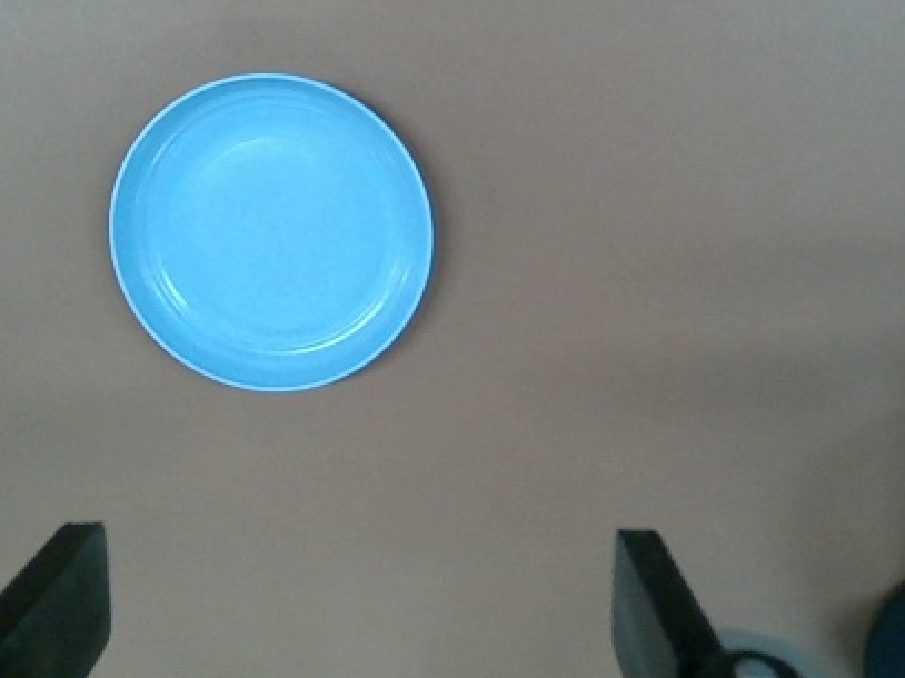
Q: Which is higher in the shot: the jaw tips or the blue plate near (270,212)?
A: The blue plate near (270,212)
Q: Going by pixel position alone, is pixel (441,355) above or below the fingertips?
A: Above
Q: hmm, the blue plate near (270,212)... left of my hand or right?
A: Left
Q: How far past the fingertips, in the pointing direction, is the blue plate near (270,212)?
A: 38.9 cm
